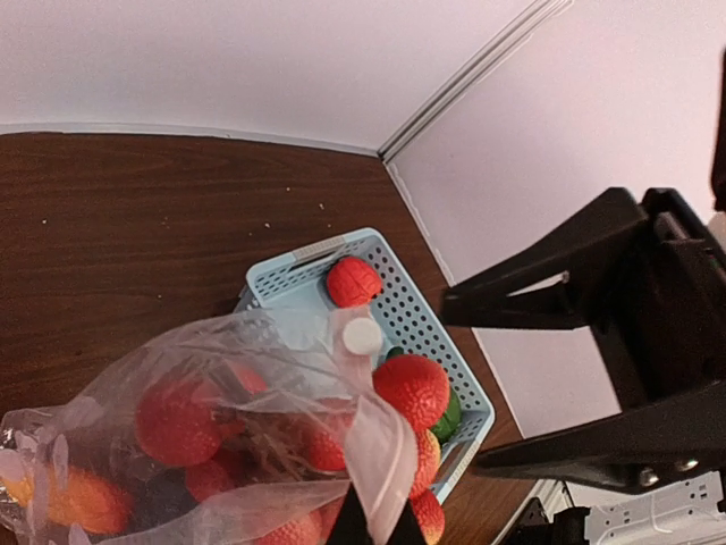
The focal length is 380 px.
**Estimate the distance from the camera to the point at [420, 271].**
roughly 65.2 centimetres

**how far away is the point at [373, 212] from the camera in this shot**
roughly 64.9 centimetres

**At what distance from the camera does the point at [283, 199] appear?**
roughly 52.5 centimetres

**How far from the camera would you say the point at [600, 158] is?**
roughly 52.6 centimetres

**Which has the larger depth value, the point at [131, 293] or the point at [531, 259]?**
the point at [131, 293]

